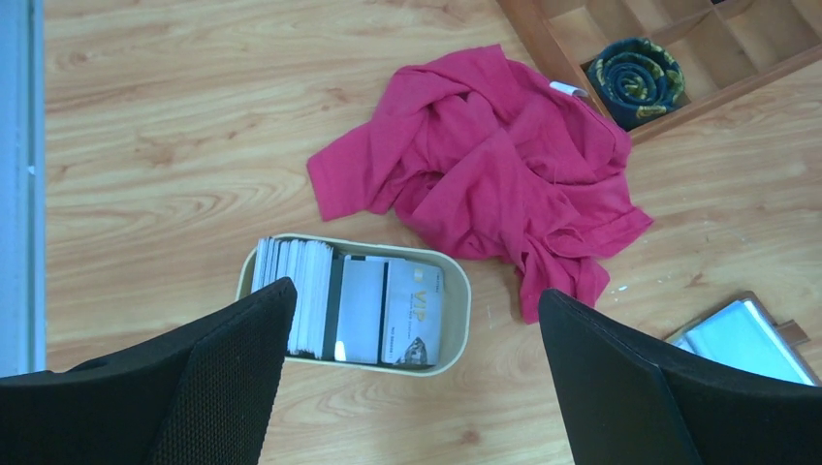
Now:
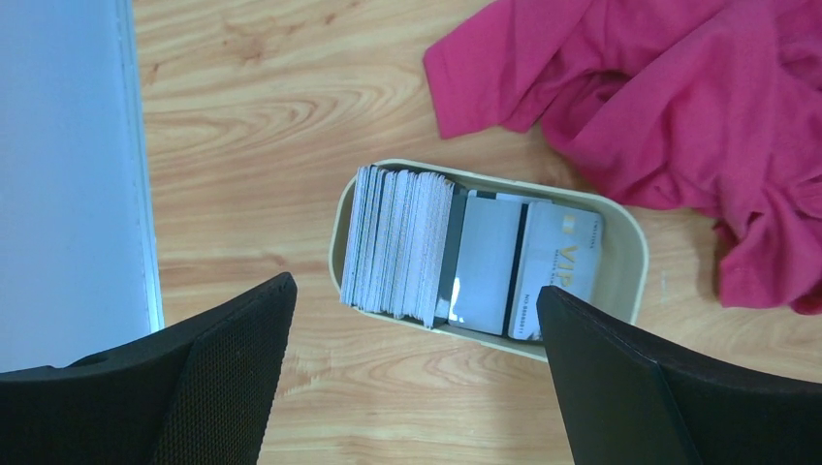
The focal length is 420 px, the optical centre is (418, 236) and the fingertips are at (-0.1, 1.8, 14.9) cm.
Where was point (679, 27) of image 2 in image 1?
[468, 146]
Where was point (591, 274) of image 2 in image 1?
[439, 311]
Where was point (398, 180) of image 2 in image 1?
[291, 247]
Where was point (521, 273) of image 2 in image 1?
[387, 312]
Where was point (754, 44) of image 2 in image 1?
[506, 156]
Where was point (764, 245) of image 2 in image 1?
[539, 276]
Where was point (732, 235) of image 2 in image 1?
[521, 272]
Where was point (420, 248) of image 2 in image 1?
[309, 296]
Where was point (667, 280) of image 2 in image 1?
[491, 311]
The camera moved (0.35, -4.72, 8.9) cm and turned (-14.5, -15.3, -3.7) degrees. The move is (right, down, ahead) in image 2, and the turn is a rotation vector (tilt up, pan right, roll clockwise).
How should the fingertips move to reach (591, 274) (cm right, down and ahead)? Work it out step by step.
In image 1: (439, 311)
Lens distortion: small
With the camera's turn undone = (439, 311) rotated by (14.5, 15.3, 3.7) degrees = (554, 209)
Shift in y = 209 - 274 = -65 px
Pixels from centre = 209 - 236 = -27 px
Depth = (focal length * move down - pixels from centre * move ahead) / shift = (420 * (-4.72) - (-27) * 8.9) / (-65) = (-1982.4 - (-240.3)) / (-65) = -1742.1 / (-65) = 26.8 cm
Right of the camera = (x - centre x) * depth / focal length = (591 - 418) * 26.8 / 420 = 11.0 cm
Down from the camera = (y - centre y) * depth / focal length = (274 - 236) * 26.8 / 420 = 2.4 cm
Offset = (right, down, depth) - fingertips = (11.0, 2.4, 26.8) - (-0.1, 1.8, 14.9) = (11.1, 0.6, 11.9) cm
Between the fingers? no
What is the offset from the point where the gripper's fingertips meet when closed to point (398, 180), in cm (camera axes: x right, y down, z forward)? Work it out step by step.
In image 1: (291, 247)
Lens distortion: small
With the camera's turn undone = (291, 247) rotated by (14.5, 15.3, 3.7) degrees = (409, 136)
Shift in y = 136 - 180 = -44 px
Pixels from centre = 136 - 236 = -100 px
Depth = (focal length * move down - pixels from centre * move ahead) / shift = (420 * (-4.72) - (-100) * 8.9) / (-44) = (-1982.4 - (-890)) / (-44) = -1092.4 / (-44) = 24.8 cm
Right of the camera = (x - centre x) * depth / focal length = (398 - 418) * 24.8 / 420 = -1.2 cm
Down from the camera = (y - centre y) * depth / focal length = (180 - 236) * 24.8 / 420 = -3.3 cm
Offset = (right, down, depth) - fingertips = (-1.2, -3.3, 24.8) - (-0.1, 1.8, 14.9) = (-1.1, -5.1, 9.9) cm
Between the fingers? no
